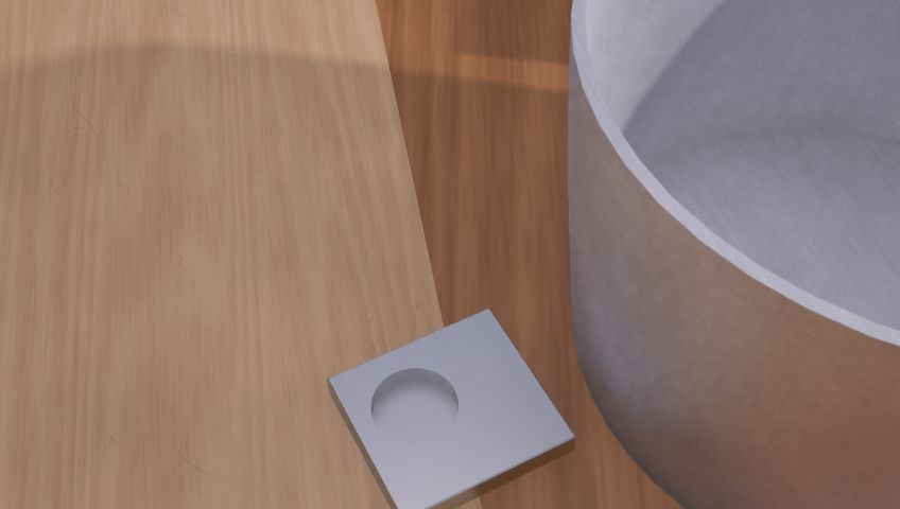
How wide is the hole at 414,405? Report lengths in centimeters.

2.8 cm

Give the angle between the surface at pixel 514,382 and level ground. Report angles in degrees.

0 degrees

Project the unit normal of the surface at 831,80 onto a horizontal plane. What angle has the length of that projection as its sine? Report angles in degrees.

85 degrees

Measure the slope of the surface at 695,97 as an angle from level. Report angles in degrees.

85 degrees

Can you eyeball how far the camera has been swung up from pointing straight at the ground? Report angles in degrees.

38 degrees

